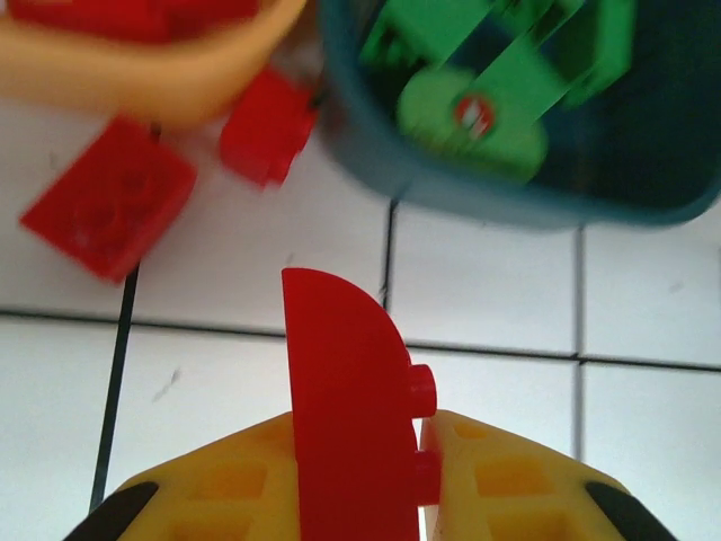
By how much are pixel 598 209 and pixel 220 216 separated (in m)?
0.137

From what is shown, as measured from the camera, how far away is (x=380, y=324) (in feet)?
0.241

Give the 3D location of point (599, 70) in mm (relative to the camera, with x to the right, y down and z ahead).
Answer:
(107, -90, 196)

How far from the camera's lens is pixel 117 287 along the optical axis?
163 millimetres

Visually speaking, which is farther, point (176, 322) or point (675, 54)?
point (675, 54)

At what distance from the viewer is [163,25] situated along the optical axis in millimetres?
157

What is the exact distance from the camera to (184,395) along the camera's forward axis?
165 mm

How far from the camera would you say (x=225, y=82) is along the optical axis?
0.441 ft

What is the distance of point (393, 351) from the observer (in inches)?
2.85

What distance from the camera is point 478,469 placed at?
7.0 cm

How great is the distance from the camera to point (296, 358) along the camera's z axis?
0.227 feet

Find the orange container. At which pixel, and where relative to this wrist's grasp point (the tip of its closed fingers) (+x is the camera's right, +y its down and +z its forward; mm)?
[147,85], offset (-61, -87, 31)

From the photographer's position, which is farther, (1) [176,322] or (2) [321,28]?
(1) [176,322]

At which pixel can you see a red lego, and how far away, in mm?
[338, 361], 70 mm

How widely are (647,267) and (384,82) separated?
165mm

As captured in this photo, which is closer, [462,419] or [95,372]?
[462,419]

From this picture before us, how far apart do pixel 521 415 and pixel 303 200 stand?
0.136 meters

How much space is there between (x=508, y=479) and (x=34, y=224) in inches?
5.93

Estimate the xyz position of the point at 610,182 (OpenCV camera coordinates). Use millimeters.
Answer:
(123, -45, 217)
